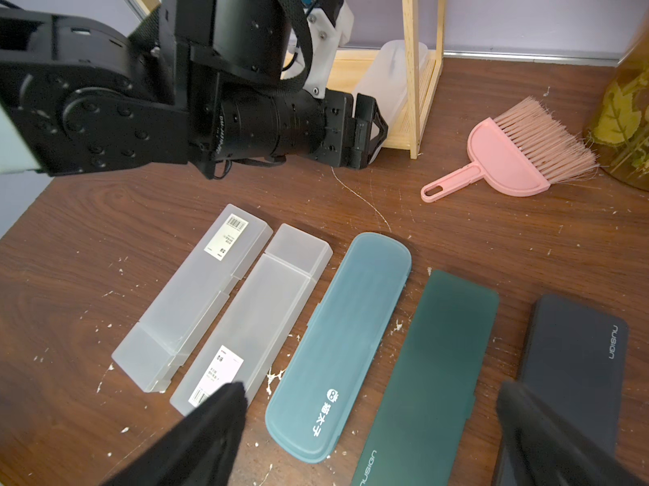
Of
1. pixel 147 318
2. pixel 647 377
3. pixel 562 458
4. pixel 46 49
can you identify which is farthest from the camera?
pixel 147 318

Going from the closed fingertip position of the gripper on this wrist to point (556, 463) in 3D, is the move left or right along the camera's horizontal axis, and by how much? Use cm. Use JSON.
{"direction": "right", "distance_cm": 4.0}

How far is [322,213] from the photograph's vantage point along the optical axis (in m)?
0.385

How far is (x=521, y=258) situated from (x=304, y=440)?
0.280m

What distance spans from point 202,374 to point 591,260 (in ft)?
1.407

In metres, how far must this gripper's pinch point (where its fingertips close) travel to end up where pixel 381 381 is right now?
0.199

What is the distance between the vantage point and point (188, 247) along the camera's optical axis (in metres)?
0.436

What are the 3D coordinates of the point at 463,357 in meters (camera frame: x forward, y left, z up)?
(0.235, -0.129, -0.098)

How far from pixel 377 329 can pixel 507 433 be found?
203 millimetres

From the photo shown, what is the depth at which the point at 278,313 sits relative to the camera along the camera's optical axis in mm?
322

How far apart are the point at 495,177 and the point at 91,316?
1.886 feet

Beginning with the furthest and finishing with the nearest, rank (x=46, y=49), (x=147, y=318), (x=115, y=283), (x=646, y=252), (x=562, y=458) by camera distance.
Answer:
(x=115, y=283)
(x=147, y=318)
(x=646, y=252)
(x=46, y=49)
(x=562, y=458)

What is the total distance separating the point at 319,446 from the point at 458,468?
4.83 inches

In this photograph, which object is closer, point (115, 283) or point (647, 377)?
point (647, 377)

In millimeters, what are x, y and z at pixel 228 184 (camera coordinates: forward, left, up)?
(469, 150, 89)

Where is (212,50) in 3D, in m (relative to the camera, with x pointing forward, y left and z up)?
(0.187, 0.070, 0.115)

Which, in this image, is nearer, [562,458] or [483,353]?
[562,458]

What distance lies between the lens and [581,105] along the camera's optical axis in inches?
12.90

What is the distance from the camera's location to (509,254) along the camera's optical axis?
0.279m

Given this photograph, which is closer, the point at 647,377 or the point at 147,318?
the point at 647,377

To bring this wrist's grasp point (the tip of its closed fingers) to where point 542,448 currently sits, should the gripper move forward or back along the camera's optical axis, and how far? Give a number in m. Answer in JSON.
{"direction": "back", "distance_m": 0.032}

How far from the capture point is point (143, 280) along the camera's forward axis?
1.424 feet

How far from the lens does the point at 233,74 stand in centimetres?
19.6

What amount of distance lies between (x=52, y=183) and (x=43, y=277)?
21.9 centimetres

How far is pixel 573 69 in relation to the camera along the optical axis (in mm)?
357

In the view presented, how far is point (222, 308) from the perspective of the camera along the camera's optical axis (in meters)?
0.372

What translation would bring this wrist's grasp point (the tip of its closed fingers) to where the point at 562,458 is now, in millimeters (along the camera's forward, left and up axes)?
(-40, -40, 6)
